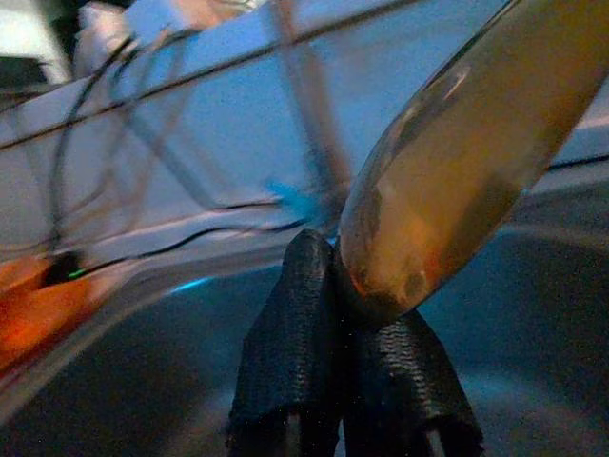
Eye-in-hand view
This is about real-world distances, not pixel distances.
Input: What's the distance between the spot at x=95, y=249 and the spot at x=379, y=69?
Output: ~45.1 cm
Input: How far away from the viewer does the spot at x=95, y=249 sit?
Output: ~54.2 cm
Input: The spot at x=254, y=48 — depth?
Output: ~37.8 cm
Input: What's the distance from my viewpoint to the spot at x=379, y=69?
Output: ~37.7 cm
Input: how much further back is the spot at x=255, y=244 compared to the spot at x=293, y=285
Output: ~37.6 cm
